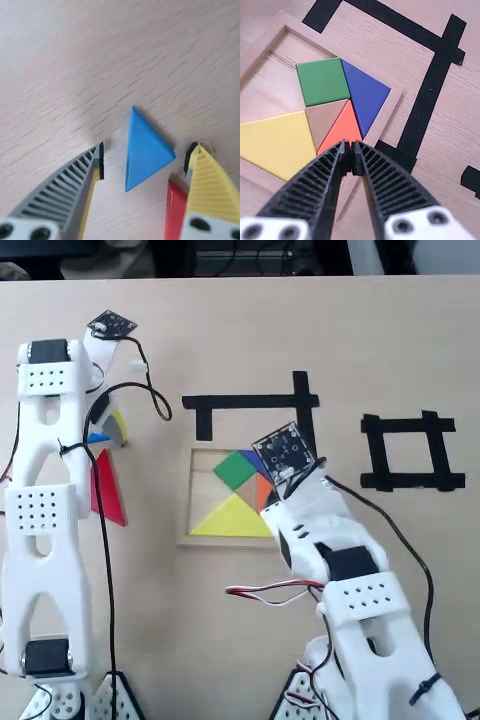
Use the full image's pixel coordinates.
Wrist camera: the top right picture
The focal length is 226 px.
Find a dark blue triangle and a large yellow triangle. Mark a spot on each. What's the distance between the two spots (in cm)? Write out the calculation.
Dark blue triangle: pixel (366, 95), depth ≈ 18.5 cm
Large yellow triangle: pixel (266, 142), depth ≈ 15.9 cm
Gap across the image ≈ 7.8 cm
Depth gap = 18.5 - 15.9 = 2.6 cm
Distance = √(gap across the image² + depth gap²) = √(7.8² + 2.6²) = 8.2 cm
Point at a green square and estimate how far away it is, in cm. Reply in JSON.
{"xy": [322, 81], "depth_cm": 17.9}
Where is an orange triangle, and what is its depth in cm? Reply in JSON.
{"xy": [342, 127], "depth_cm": 17.3}
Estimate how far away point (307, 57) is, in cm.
18.7
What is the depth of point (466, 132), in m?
0.205
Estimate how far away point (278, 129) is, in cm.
16.2
